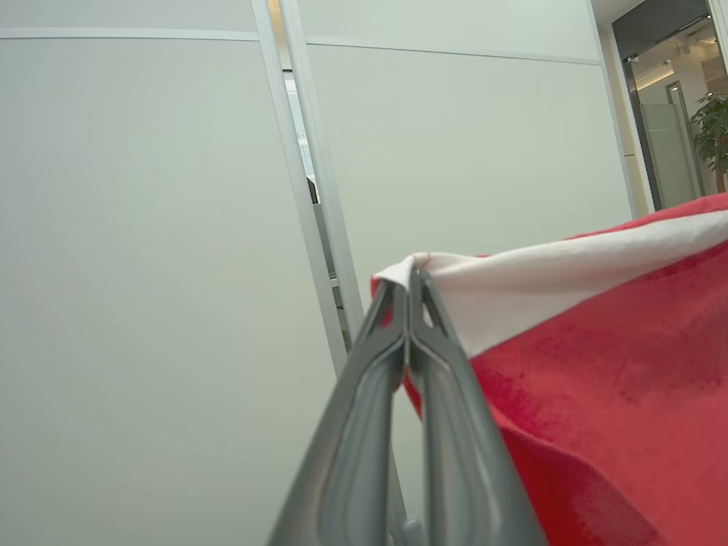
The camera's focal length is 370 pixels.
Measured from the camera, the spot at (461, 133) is 0.868 m away.
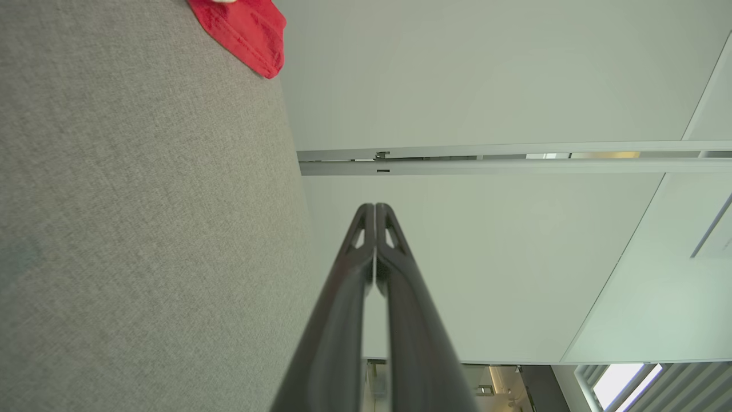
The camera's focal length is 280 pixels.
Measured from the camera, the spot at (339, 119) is 0.693 m away.
